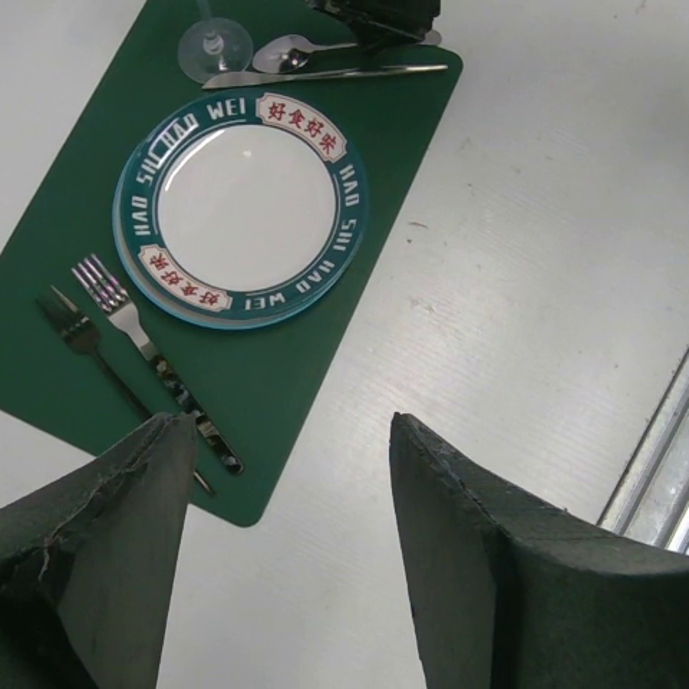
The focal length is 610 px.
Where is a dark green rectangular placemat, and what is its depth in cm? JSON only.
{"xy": [253, 372], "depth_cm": 49.6}
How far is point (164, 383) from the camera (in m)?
0.499
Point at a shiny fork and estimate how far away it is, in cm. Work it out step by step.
Pixel: (94, 276)
Edge pixels: (82, 261), (243, 466)
Size in pixels = √((243 − 82)² + (466 − 261)²) = 261 px
Actual size ≈ 22.3 cm
Depth = focal length × actual size ÷ size in pixels = 610 × 22.3 ÷ 261 = 52.1 cm
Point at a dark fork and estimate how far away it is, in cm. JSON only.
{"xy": [81, 333], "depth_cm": 51.0}
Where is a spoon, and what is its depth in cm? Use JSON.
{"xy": [283, 56], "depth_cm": 53.4}
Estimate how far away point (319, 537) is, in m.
0.474
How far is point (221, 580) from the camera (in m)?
0.473
